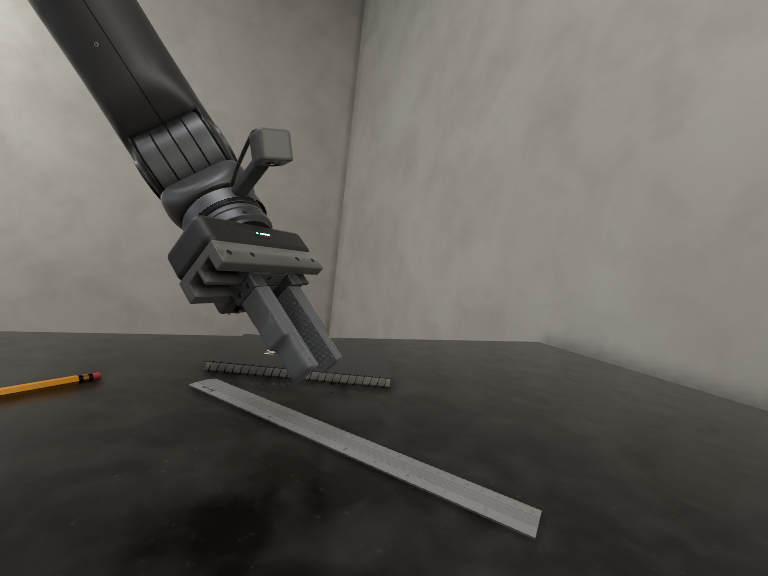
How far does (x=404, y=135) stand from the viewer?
5.254 feet

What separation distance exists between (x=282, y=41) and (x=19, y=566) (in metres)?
2.452

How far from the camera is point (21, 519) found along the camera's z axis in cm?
17.3

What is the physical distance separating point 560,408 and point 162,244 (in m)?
2.055

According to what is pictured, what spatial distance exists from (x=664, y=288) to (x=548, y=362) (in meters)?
0.238

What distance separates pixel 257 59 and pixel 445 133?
52.91 inches

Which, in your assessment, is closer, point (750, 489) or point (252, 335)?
point (750, 489)

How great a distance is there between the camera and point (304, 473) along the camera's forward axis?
0.236 m

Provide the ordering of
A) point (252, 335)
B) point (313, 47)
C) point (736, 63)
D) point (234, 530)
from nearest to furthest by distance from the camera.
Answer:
point (234, 530)
point (252, 335)
point (736, 63)
point (313, 47)

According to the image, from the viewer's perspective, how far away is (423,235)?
139.2 cm

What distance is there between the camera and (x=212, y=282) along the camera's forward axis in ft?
0.847

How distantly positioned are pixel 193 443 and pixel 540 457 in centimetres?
26.1

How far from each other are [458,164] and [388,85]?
0.848 metres

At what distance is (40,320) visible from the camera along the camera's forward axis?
174.6 cm

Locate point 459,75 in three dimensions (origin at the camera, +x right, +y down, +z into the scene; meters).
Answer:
(0.257, -0.725, 1.258)

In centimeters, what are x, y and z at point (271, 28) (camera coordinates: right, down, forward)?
(-61.7, -142.4, 202.4)

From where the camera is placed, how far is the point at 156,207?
6.205 feet

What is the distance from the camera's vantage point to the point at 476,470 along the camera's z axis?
26.3 centimetres

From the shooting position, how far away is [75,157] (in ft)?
5.692

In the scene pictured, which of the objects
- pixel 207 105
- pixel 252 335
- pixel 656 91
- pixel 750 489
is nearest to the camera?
pixel 750 489

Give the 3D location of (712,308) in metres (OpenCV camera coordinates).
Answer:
(0.516, 0.032, 0.579)

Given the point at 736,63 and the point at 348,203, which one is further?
the point at 348,203

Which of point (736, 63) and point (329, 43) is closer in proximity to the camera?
point (736, 63)
